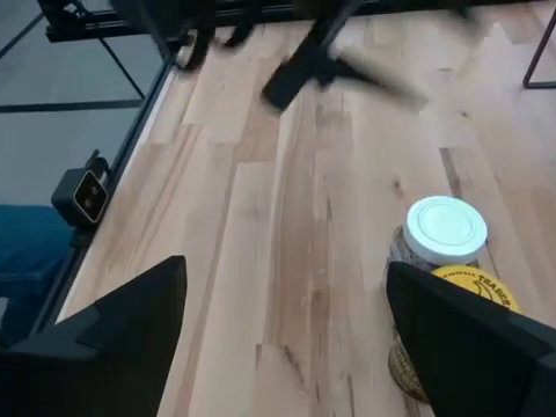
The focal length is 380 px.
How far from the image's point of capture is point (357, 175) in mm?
407

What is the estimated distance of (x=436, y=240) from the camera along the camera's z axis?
222mm

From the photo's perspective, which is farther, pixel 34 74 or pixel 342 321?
pixel 34 74

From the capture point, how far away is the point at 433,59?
53.2 centimetres

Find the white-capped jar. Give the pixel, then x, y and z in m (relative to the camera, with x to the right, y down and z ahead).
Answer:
(446, 232), at (0.098, 0.014, 0.225)

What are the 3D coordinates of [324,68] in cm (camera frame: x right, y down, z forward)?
(3.0, -9.1, 24.7)

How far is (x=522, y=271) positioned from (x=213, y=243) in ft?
0.889

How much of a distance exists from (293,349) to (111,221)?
238mm

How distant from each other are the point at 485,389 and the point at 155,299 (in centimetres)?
6.6

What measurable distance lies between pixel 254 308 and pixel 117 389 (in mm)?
264

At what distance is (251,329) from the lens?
308 millimetres

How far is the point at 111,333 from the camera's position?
61mm

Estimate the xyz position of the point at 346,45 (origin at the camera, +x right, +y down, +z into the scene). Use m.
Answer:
(0.104, -0.247, 0.577)

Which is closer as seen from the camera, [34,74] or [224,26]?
[224,26]

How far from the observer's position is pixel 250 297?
326 mm

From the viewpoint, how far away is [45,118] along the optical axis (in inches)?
75.50

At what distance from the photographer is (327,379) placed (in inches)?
11.02

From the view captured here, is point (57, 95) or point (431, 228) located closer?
point (431, 228)
